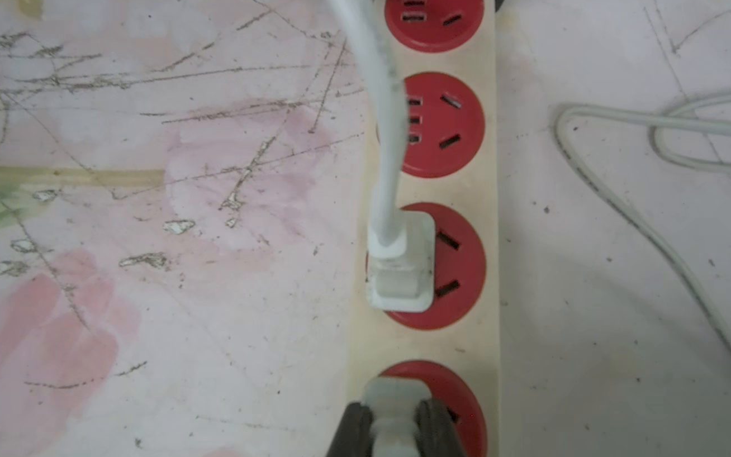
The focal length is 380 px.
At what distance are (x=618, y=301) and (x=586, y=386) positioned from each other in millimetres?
32

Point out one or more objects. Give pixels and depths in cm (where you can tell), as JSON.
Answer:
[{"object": "white plug", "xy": [401, 261]}, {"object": "power strip", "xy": [438, 62], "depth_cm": 12.8}, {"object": "grey plug", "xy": [391, 390], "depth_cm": 9.7}]

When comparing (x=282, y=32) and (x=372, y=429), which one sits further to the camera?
(x=282, y=32)

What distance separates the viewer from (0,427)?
0.504ft

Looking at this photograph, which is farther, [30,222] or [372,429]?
[30,222]

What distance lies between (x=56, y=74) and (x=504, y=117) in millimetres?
210

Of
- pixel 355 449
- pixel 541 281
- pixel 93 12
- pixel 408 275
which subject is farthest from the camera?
pixel 93 12

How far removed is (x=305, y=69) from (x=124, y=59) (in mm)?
88

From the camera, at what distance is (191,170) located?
0.549 ft

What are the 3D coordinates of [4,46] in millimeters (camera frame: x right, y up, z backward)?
(-176, 84, -192)

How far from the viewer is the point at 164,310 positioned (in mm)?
156

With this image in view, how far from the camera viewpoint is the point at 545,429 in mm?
132

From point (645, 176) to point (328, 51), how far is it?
0.146m

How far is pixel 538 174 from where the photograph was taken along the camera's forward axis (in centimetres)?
15.0

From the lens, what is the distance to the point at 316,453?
0.139 meters

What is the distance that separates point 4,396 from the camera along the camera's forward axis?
0.156 meters

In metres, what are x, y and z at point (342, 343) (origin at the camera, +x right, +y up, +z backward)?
(-0.008, -0.040, -0.146)

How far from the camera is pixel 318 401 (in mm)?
142
